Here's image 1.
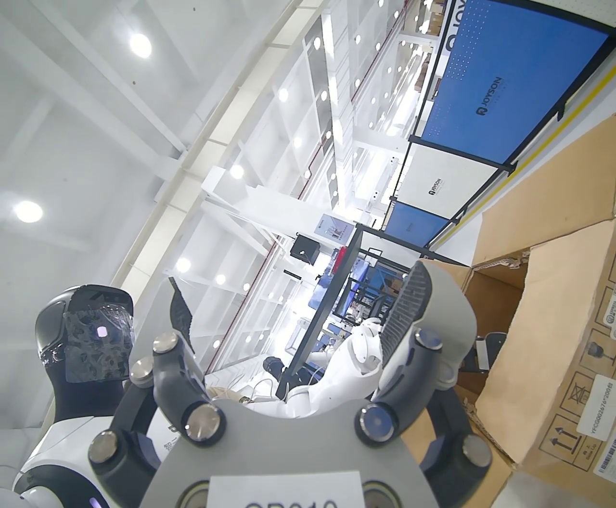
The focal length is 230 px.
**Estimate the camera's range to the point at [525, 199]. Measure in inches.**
~12.2 inches.

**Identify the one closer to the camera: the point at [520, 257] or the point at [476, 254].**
The point at [520, 257].

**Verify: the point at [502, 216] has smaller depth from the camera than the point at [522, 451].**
No.

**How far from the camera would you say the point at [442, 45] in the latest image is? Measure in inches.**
~66.3 inches.

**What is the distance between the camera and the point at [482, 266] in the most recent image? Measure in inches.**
~16.2 inches.

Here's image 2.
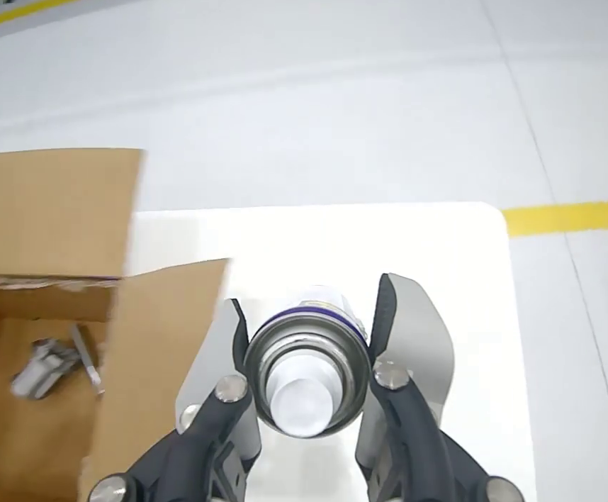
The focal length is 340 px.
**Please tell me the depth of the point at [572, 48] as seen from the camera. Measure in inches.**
~53.4 inches.

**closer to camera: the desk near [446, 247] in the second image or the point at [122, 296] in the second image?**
The point at [122, 296] in the second image.

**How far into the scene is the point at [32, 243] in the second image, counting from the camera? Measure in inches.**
~12.1 inches.

